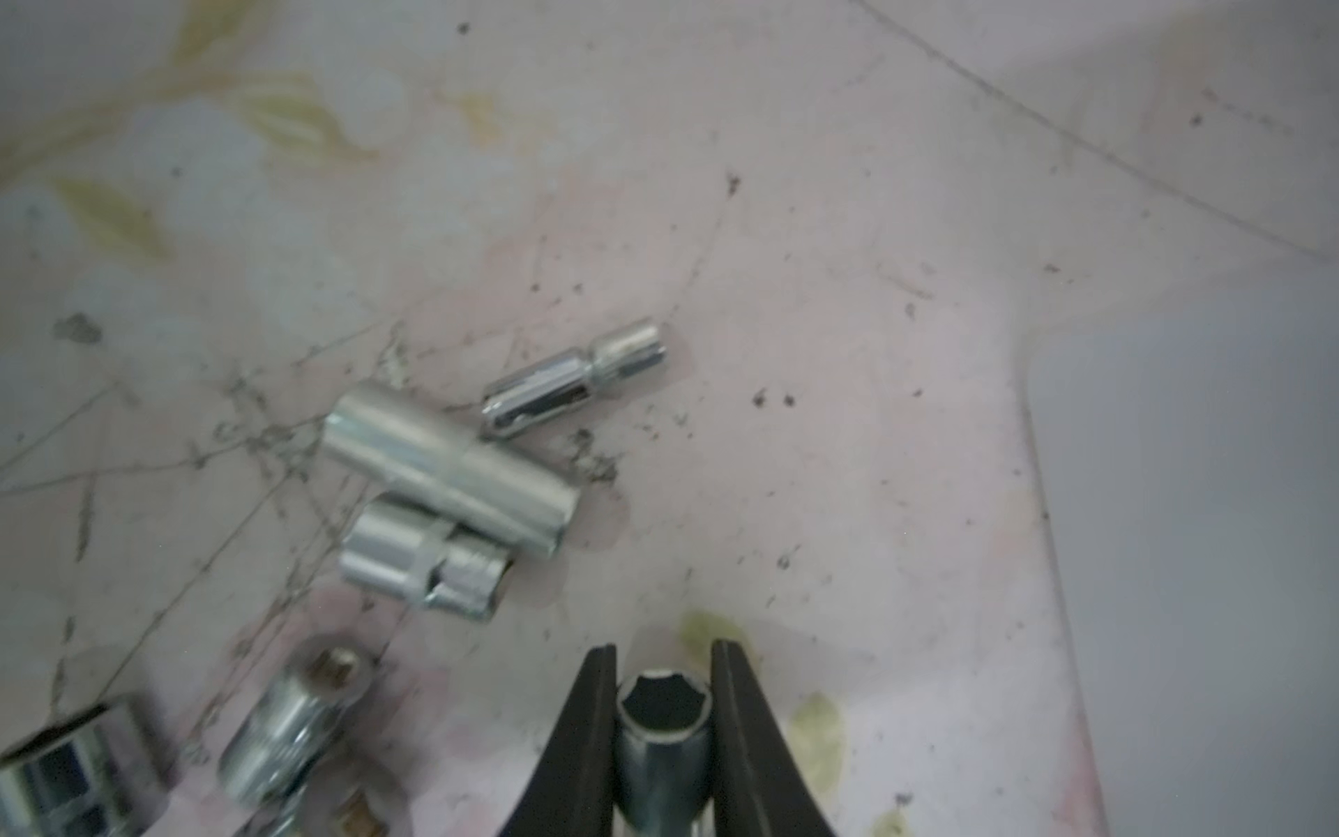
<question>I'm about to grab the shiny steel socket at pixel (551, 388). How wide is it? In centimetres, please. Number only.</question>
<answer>1.0</answer>
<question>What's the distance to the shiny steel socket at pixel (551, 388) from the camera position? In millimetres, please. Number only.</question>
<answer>92</answer>
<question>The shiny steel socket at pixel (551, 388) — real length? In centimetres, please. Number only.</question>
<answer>3.8</answer>
